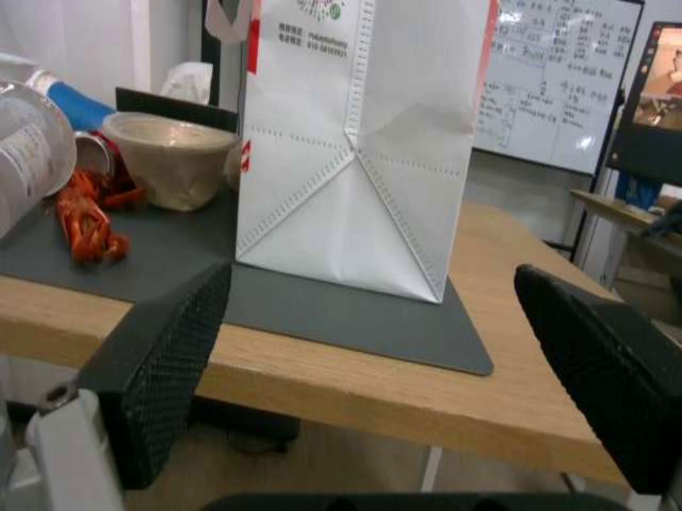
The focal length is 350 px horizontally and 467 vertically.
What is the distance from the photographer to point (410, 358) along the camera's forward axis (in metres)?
0.228

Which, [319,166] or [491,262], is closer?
[319,166]

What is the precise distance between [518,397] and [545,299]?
12.7cm

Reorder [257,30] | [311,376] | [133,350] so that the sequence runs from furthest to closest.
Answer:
[257,30] → [311,376] → [133,350]

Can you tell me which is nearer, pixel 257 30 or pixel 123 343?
pixel 123 343

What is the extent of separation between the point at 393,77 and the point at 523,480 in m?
1.319

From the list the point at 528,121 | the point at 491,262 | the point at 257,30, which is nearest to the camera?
the point at 257,30

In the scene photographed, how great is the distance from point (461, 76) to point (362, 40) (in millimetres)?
82

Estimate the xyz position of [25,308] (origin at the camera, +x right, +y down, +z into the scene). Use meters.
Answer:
(-0.197, 0.025, 0.211)

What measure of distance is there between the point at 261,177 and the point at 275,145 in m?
0.024

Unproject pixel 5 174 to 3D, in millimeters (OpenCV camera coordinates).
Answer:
(-258, -46, 261)

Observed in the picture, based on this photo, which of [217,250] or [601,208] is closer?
[217,250]

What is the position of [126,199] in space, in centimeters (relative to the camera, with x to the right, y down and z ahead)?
(-23.4, -4.5, 36.9)

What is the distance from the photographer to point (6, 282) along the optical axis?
0.759ft

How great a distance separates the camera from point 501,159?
113.26 inches

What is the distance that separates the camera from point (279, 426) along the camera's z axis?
113.0 cm

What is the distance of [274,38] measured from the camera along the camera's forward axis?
27.5 centimetres

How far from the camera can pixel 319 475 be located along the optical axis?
1.098 metres

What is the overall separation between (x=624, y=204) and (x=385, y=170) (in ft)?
4.581

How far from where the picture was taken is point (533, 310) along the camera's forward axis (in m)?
0.112

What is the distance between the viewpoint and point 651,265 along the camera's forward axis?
3.813 feet

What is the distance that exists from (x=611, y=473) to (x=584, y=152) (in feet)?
9.798

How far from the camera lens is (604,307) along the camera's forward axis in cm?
9.1
